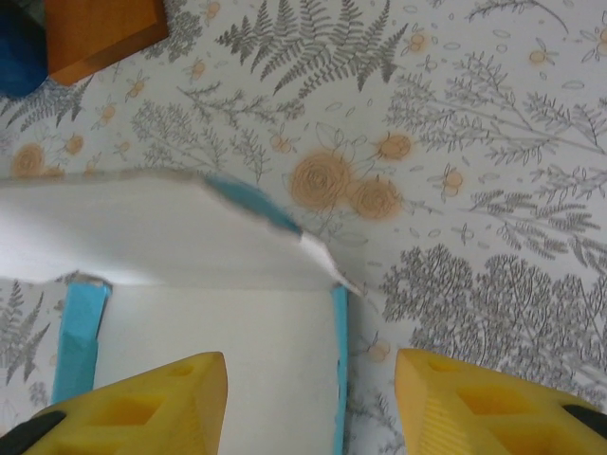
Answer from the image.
gripper-frame in-plane fingertip move to the brown wooden block at pixel x=91, y=33 (cm): 19.7 to the left, 9.1 up
the box at pixel x=211, y=270 lateral side relative to the gripper: left
gripper approach offset of the box at pixel x=211, y=270 (cm): 12.7
fingertips to the brown wooden block at pixel x=91, y=33 along approach axis (cm): 31.3
